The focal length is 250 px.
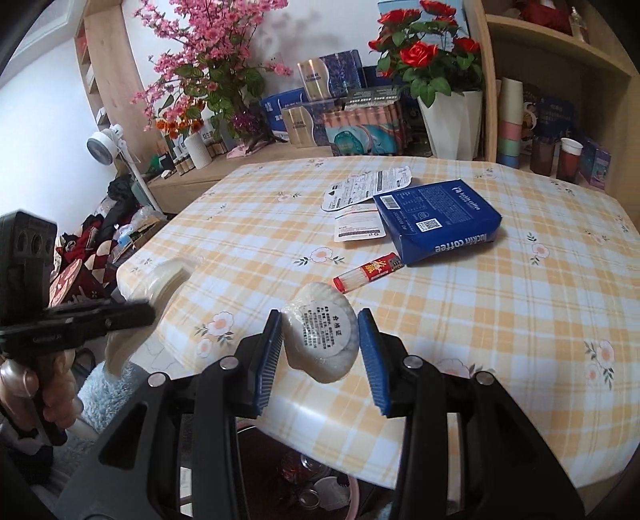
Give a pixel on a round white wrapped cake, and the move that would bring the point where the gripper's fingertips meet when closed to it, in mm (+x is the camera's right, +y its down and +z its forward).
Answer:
(320, 332), offset (-1, -1, -18)

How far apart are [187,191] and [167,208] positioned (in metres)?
0.454

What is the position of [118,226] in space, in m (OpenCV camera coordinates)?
(-1.450, -0.216, 1.316)

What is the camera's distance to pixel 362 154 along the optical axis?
61.0cm

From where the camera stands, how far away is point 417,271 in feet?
0.919

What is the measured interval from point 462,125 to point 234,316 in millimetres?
593

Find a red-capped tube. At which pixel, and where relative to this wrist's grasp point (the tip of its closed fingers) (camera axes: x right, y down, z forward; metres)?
(370,270), offset (0.058, -0.020, 0.156)

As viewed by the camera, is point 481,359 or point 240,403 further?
point 481,359

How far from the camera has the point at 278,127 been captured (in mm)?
979

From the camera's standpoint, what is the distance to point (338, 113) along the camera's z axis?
22.12 inches

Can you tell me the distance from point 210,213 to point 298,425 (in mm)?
524

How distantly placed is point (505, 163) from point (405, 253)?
1.460 ft

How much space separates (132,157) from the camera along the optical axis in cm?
126.4

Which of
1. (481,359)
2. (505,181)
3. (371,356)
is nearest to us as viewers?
(371,356)

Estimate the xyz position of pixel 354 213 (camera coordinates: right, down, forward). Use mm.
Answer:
(53, -67, 377)

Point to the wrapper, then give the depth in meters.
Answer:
[164,280], 0.161 meters

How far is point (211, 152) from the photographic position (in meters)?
1.240

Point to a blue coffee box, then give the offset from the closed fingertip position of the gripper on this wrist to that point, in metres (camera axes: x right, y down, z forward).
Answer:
(440,220), offset (0.146, -0.081, 0.145)

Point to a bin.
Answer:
(320,488)

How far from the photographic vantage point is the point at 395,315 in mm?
245

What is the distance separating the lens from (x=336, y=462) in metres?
0.159

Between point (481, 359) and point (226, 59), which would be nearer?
point (481, 359)
